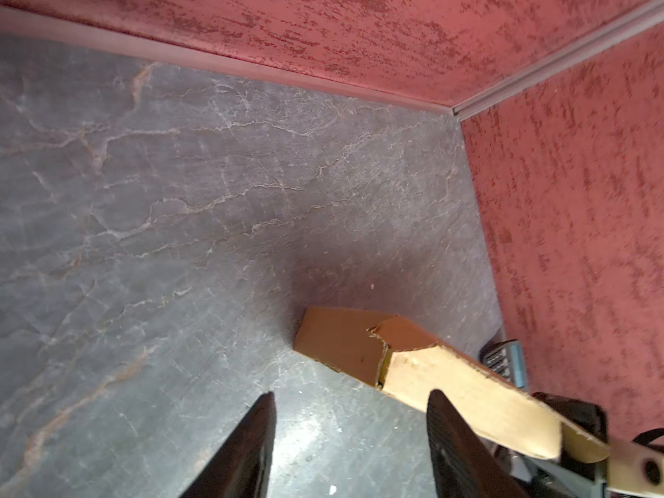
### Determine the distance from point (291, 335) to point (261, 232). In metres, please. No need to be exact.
0.12m

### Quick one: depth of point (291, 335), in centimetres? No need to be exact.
33cm

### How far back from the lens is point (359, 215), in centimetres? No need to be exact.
43cm

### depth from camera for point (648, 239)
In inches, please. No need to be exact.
21in

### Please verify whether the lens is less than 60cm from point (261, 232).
Yes

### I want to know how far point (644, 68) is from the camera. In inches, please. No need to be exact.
19in

